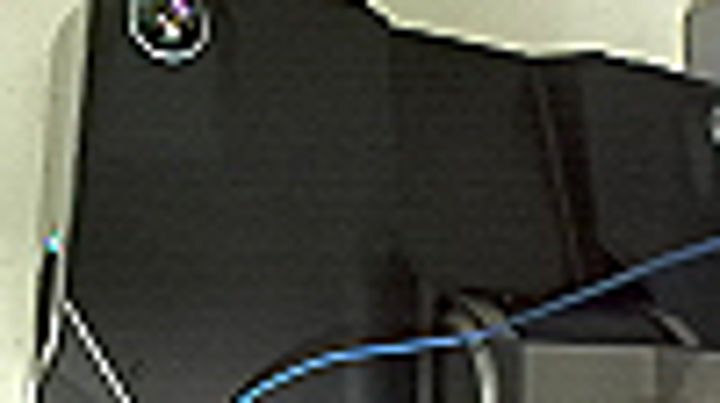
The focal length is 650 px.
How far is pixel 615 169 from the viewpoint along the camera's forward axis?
59.0cm

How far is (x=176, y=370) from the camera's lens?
0.398 metres

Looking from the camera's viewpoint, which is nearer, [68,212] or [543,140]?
[68,212]

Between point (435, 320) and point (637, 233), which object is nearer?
point (435, 320)

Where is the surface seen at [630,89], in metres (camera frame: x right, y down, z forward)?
(0.252, -0.104, 0.625)

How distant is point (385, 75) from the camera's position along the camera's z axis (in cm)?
51.1

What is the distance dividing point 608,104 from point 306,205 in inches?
12.48

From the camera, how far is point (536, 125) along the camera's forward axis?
0.621m

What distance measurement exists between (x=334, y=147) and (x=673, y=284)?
330mm

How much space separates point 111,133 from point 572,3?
79.4cm

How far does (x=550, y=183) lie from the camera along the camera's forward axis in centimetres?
60.0

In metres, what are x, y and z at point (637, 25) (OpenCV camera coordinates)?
(0.433, -0.276, 1.052)

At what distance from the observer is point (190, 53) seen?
1.485 feet

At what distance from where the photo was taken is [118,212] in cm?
41.8

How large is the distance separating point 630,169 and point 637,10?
56.7 cm

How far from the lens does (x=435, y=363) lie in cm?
40.7

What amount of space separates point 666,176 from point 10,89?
65.8cm

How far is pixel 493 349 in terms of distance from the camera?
1.244 ft

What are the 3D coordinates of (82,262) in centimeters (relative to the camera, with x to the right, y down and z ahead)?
(-17.4, 3.8, 40.3)

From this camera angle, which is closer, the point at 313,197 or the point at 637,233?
the point at 313,197

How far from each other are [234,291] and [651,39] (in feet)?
2.928
